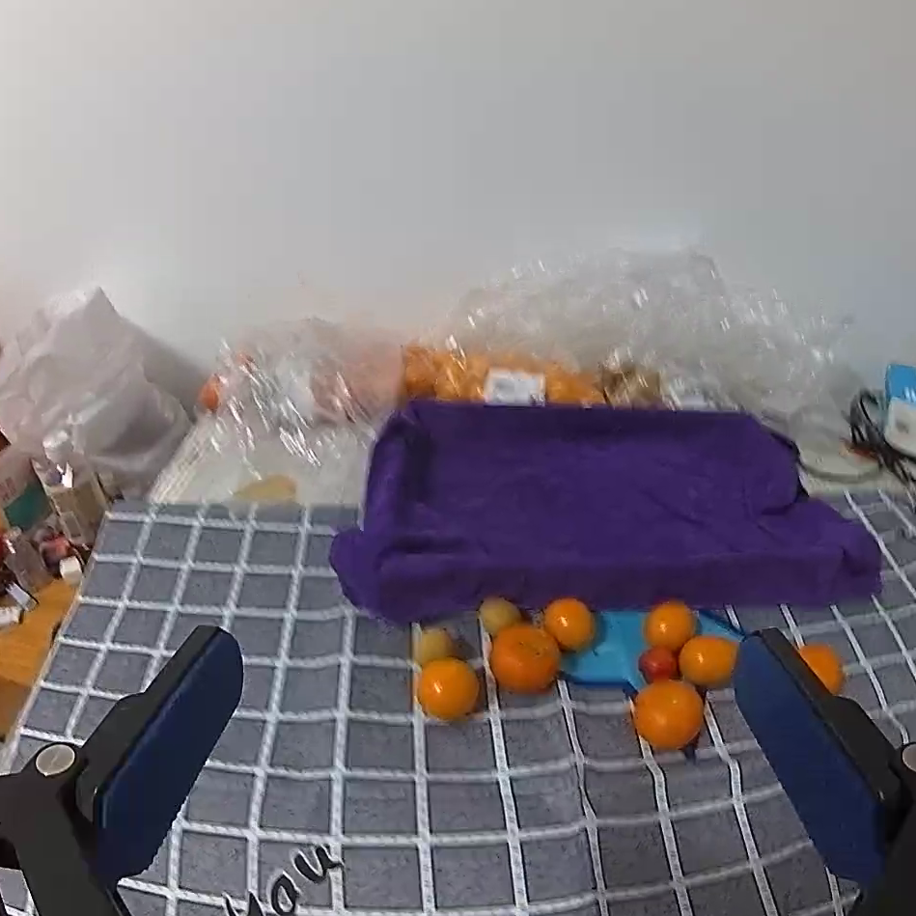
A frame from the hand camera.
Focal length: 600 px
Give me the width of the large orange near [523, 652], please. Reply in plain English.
The large orange near [523, 652] is approximately 4.0 cm in width.
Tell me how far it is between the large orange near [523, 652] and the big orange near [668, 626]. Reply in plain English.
A straight line from the large orange near [523, 652] to the big orange near [668, 626] would be 9.1 cm long.
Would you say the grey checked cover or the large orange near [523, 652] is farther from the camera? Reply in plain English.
Of the grey checked cover and the large orange near [523, 652], the one farther from the camera is the large orange.
